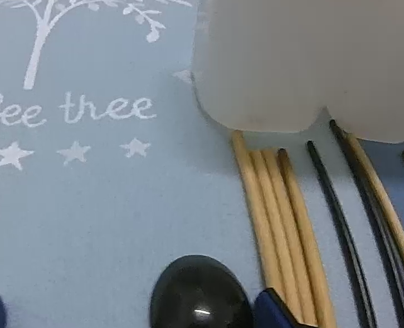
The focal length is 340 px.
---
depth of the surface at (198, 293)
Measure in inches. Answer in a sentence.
I'd say 4.1 inches.

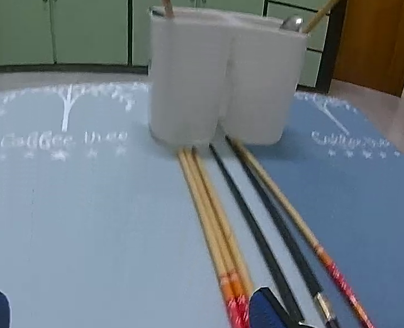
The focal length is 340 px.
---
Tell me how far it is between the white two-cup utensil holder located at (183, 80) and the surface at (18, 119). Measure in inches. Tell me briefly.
roughly 7.6 inches

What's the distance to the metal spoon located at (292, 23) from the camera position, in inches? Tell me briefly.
About 12.9 inches from the camera.

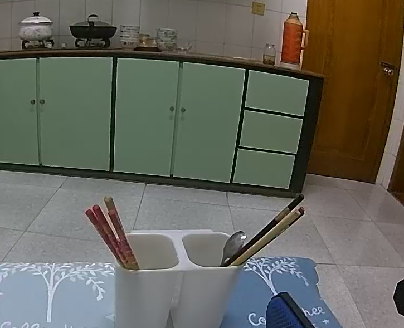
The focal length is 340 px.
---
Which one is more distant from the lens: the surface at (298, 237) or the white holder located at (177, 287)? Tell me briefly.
The surface at (298, 237), by depth.

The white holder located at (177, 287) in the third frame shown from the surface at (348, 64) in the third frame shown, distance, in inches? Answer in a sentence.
I'd say 98.6 inches.

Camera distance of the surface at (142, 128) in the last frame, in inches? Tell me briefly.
Estimated at 76.5 inches.

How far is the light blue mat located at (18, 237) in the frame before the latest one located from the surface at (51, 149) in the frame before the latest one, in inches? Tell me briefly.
Looks like 4.6 inches.

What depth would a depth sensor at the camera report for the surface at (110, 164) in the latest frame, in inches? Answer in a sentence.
The camera is 79.3 inches from the surface at (110, 164) in the latest frame.

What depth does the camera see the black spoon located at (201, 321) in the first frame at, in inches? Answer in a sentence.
I'd estimate 3.8 inches.

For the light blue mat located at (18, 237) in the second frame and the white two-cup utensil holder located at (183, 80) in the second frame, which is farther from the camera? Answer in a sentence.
The white two-cup utensil holder is farther.

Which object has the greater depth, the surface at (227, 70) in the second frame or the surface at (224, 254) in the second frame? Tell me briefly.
Looks like the surface at (227, 70) in the second frame.

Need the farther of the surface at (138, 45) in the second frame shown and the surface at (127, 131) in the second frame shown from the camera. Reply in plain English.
The surface at (138, 45) in the second frame shown, I'd say.

